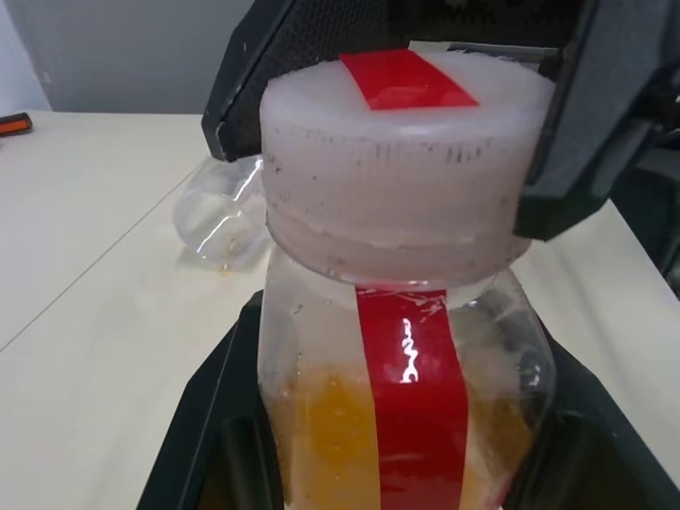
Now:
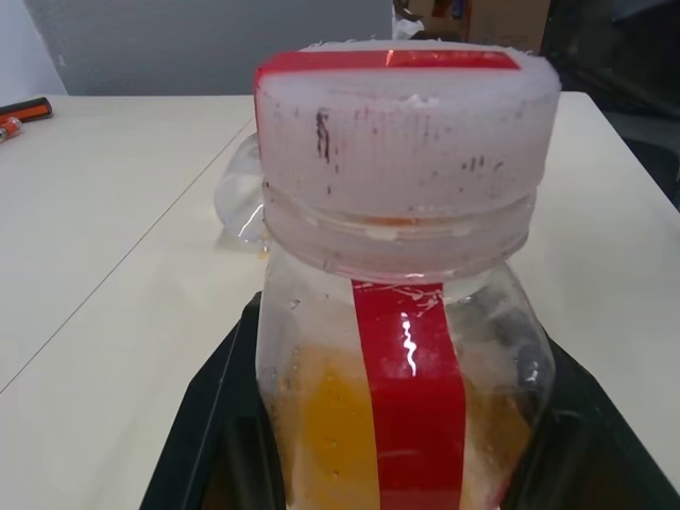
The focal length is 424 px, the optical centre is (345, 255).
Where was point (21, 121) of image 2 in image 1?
[2, 135]
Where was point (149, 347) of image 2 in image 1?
[96, 364]
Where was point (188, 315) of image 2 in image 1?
[140, 331]
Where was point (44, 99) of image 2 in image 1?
[24, 114]
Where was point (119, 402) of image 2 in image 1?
[58, 419]
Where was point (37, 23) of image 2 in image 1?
[24, 41]
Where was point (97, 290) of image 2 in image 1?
[52, 305]
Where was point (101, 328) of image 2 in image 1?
[50, 344]
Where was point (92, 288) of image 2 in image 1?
[48, 303]
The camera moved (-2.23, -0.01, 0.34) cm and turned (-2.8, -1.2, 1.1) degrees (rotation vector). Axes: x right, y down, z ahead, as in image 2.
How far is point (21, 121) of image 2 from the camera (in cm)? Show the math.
Same point in image 1: (2, 135)
Lens distortion: too large to triangulate
Estimated depth: about 57.2 cm
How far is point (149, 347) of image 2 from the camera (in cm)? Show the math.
Same point in image 1: (96, 364)
Lens distortion: small
With the camera's turn undone = (96, 364) rotated by (2.8, 1.2, -1.1) degrees = (112, 346)
Shift in x = 112 - 149 = -37 px
Pixels from centre = 112 - 345 = -233 px
Depth = (focal length * move right - pixels from centre * move ahead) / shift = (424 * (-2.23) - (-233) * 0.34) / (-37) = (-945.52 - (-79.22)) / (-37) = -866.3 / (-37) = 23.4 cm
